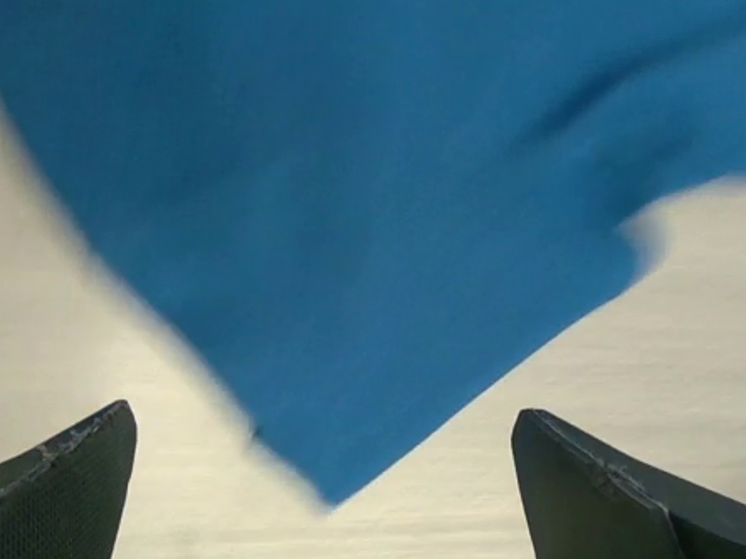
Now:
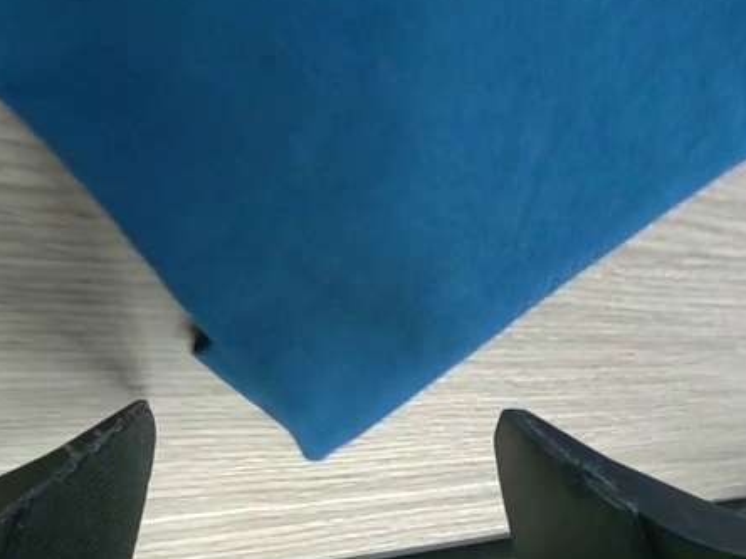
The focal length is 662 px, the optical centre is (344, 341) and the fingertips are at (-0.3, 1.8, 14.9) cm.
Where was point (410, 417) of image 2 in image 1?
[425, 473]
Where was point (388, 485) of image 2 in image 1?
[413, 528]
